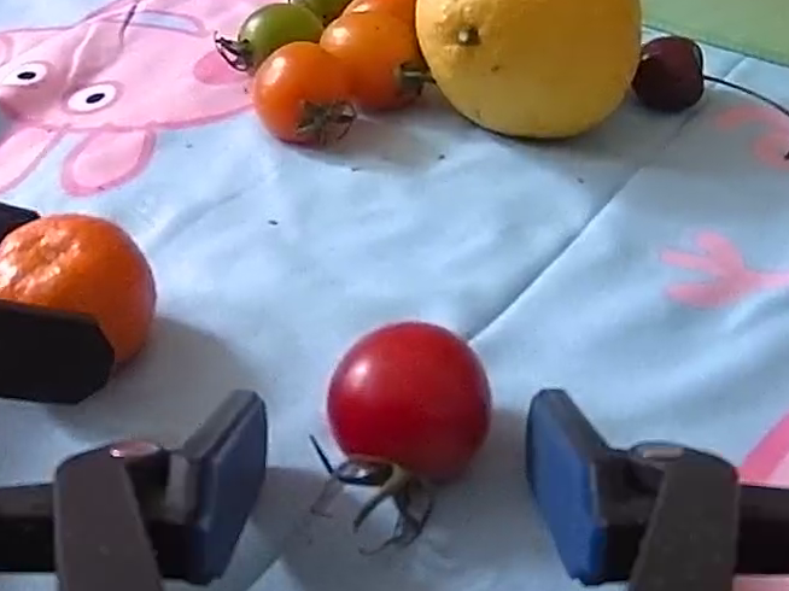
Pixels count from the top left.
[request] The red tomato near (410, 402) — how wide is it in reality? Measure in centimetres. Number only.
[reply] 2.7
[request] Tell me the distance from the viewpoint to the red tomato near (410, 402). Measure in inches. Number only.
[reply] 5.5
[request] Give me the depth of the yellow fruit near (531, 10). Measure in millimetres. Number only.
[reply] 229
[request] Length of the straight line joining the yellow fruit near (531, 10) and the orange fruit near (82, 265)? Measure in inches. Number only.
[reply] 5.1
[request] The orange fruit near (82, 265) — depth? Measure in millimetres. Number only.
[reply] 179
